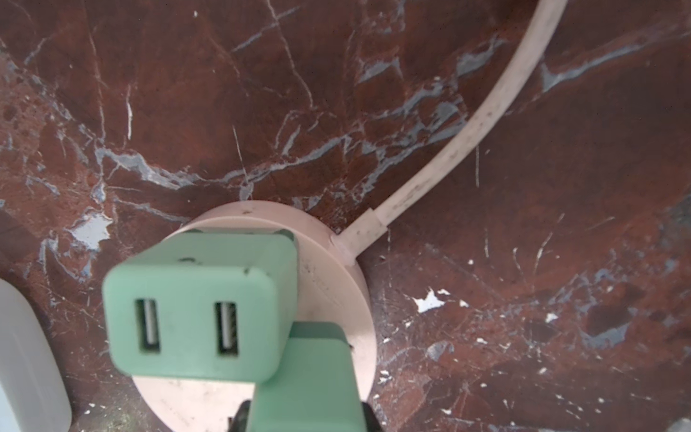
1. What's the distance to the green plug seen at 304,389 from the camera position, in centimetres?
Somewhere near 7.3 centimetres.
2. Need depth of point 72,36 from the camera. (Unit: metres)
I'd say 0.119 metres.
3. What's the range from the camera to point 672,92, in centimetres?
About 13.4 centimetres.
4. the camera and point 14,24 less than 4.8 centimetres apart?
no
